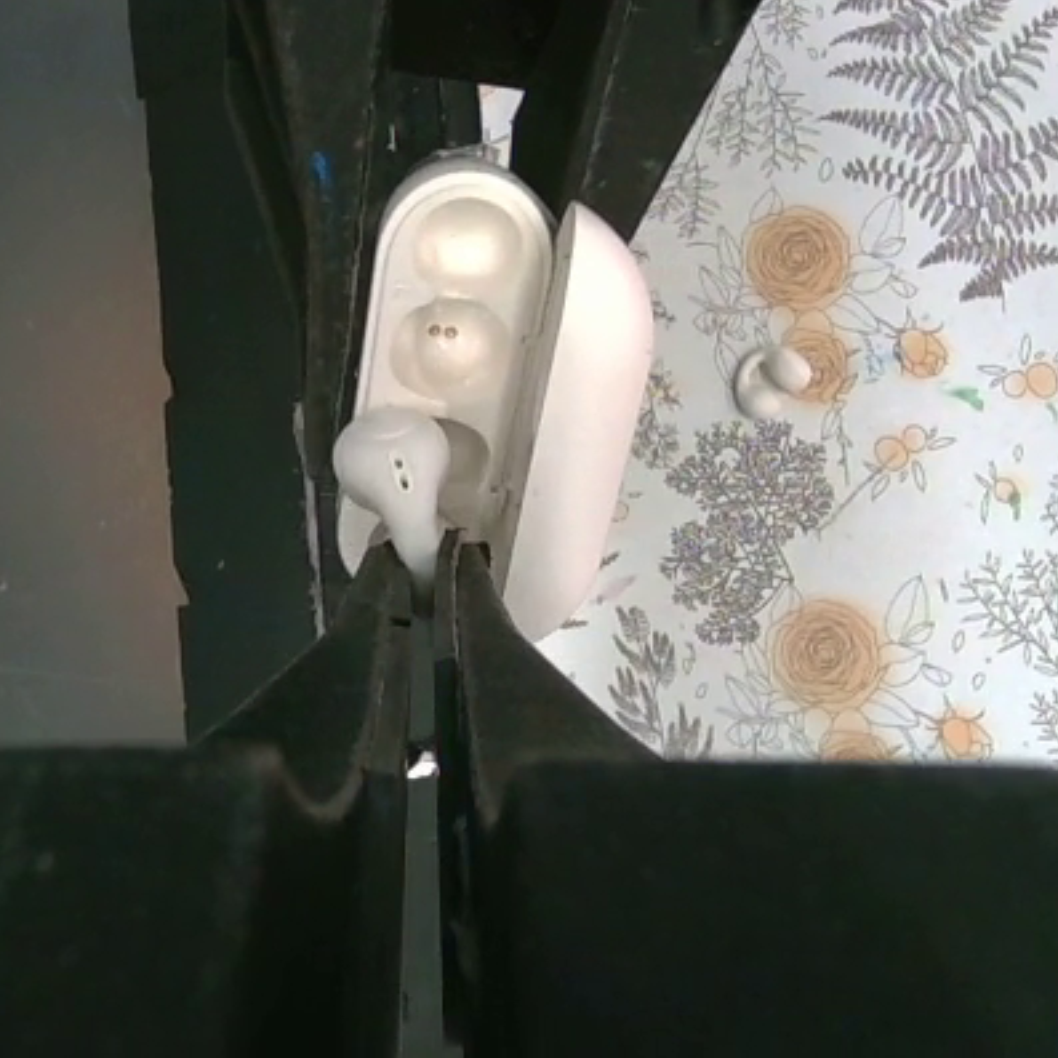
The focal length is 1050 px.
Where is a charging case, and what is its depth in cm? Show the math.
Location: (505, 326)
Opposite edges: (360, 365), (633, 428)
Apparent span = sqrt((633 - 360)^2 + (428 - 365)^2) = 280 px
Actual span: about 3.9 cm
Depth = focal length * actual span / apparent span = 1050 * 3.9 / 280 = 14.6 cm
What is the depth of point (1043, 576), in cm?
37.4
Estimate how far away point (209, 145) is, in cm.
41.9
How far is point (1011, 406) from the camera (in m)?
0.38
